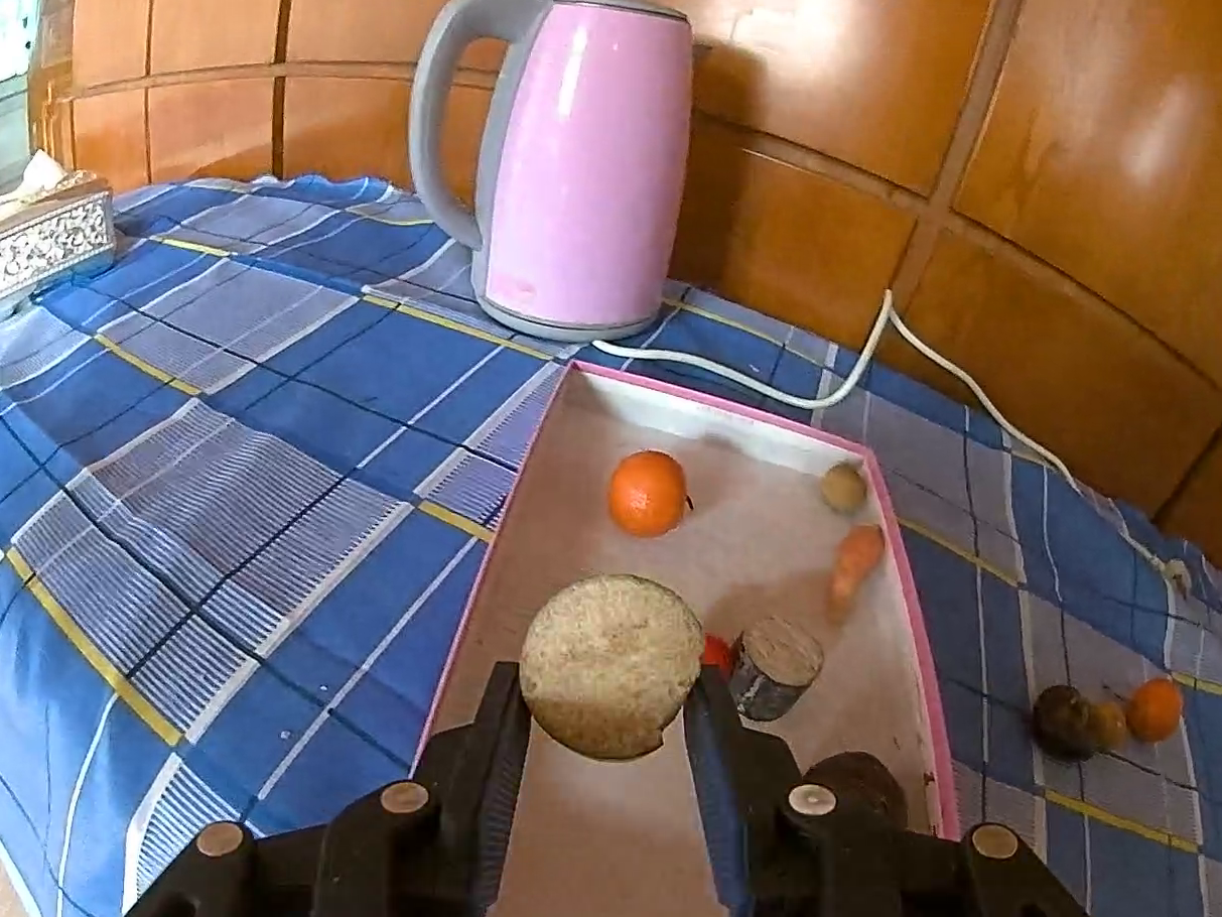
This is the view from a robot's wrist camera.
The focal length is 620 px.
Which statement about distance from the camera is false: the round tan rough-skinned fruit at (615,667) is nearer or the pink kettle at (579,168) is nearer?
=> the pink kettle is nearer
Of two statements, 'the pink-rimmed shallow tray at (921,676) is left of the centre' and 'the pink-rimmed shallow tray at (921,676) is right of the centre', which is true, the first or the second?
=> the second
After a quarter turn clockwise of the image, which of the pink kettle at (579,168) or the round tan rough-skinned fruit at (615,667) lies closer to the left edge?
=> the round tan rough-skinned fruit
If someone viewed this photo upside down, would the pink kettle at (579,168) look lower than the round tan rough-skinned fruit at (615,667) to them?
=> yes
